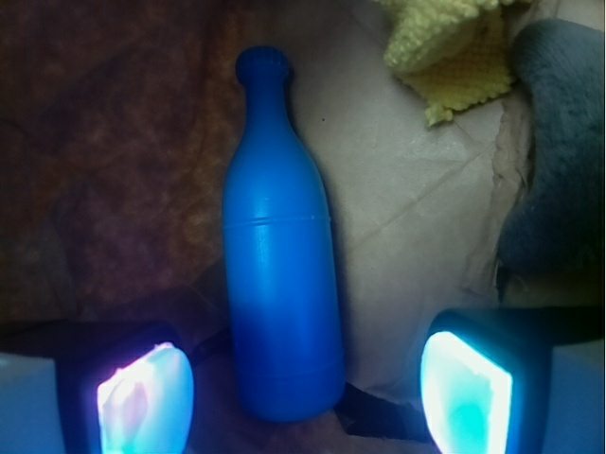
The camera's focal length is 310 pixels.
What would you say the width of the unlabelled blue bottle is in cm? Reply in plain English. Close to 3.2 cm.
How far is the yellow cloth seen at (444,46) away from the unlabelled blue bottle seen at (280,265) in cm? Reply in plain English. approx 6.6 cm
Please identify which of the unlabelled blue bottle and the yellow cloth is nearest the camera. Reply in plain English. That would be the yellow cloth.
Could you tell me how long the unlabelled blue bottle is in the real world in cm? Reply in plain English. About 11.1 cm, I think.
